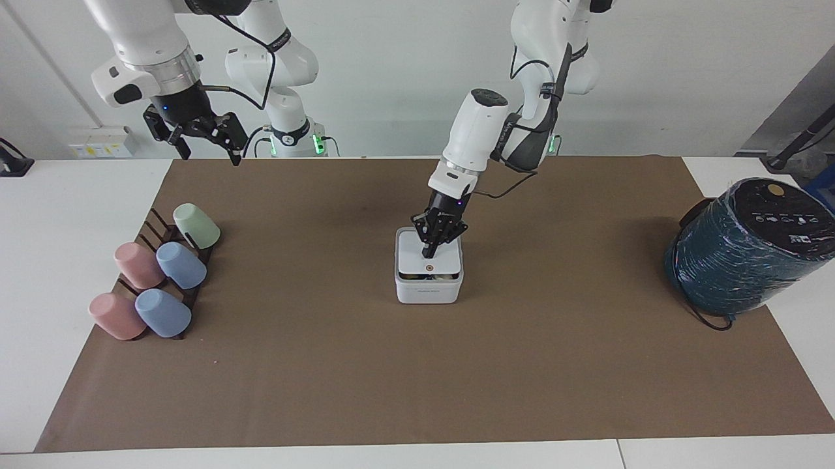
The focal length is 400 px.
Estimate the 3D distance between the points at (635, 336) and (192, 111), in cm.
98.5
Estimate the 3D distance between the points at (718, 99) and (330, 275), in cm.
200.8
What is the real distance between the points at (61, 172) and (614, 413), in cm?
158.7
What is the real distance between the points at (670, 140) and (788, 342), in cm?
145.1
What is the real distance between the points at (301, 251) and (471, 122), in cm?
57.5
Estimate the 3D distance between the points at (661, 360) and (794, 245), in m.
0.337
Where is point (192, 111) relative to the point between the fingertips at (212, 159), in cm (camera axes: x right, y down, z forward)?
3.4, -4.8, -12.4
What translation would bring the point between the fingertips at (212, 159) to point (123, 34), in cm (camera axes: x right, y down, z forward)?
1.5, -10.5, -23.6
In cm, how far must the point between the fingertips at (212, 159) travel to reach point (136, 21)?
27.4
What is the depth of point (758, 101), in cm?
191.1
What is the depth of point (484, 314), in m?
0.944
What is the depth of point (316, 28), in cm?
153.4
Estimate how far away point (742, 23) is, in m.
1.599
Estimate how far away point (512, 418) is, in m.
0.809
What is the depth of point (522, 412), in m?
0.818
